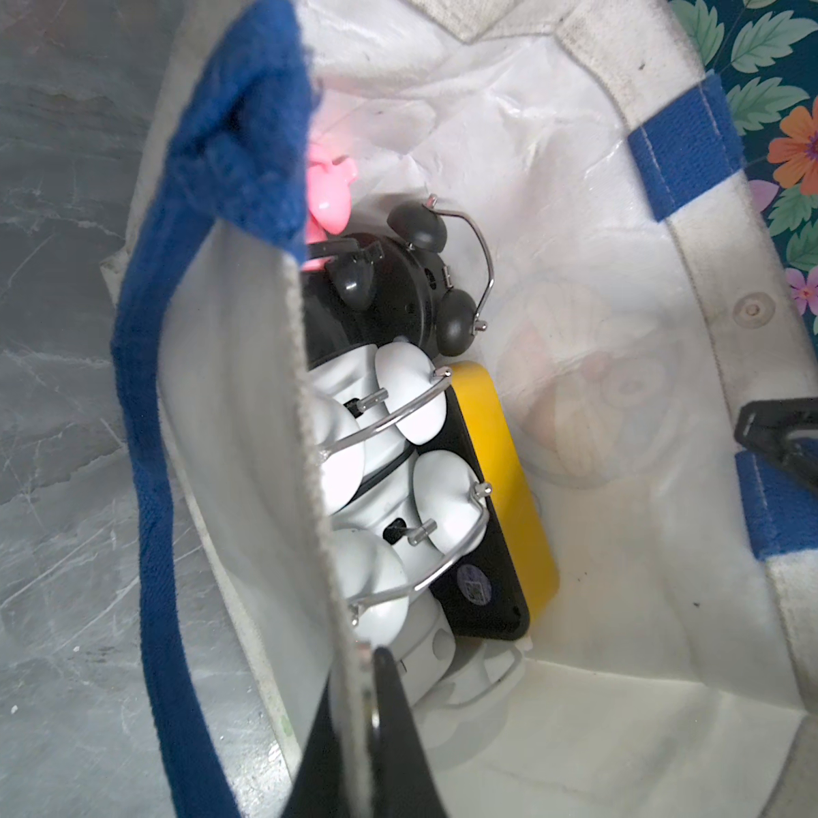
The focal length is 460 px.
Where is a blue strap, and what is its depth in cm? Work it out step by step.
Position in the image: (686, 146)
Endpoints: (662, 110), (712, 186)
Apparent span = √((712 - 662)² + (186 - 110)²) = 91 px
Actual span ≈ 3.4 cm
Distance = focal length × actual span / apparent span = 460 × 3.4 / 91 = 17.2 cm
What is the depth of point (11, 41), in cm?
30.4
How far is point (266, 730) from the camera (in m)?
0.293
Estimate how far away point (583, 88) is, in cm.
17.7
